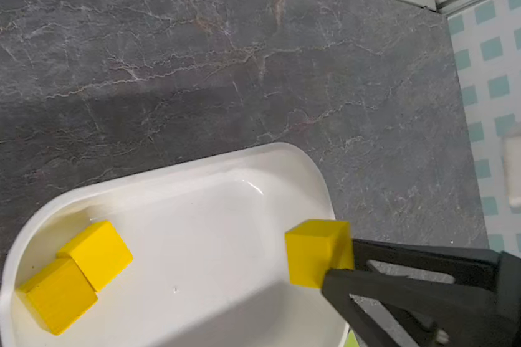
Q: how wide would u say the yellow block at 97,248 is
[A] 1.4 cm
[B] 3.4 cm
[C] 2.2 cm
[D] 0.9 cm
A: [B] 3.4 cm
Q: How far apart are the yellow block at 97,248 and the white tray at 197,344 in real space, point to point?
[A] 18.7 cm
[B] 11.6 cm
[C] 7.2 cm
A: [B] 11.6 cm
Q: Compare the depth of the white tray at 197,344 and the yellow block at 97,248. Which is farther?
[A] the yellow block
[B] the white tray
A: [B] the white tray
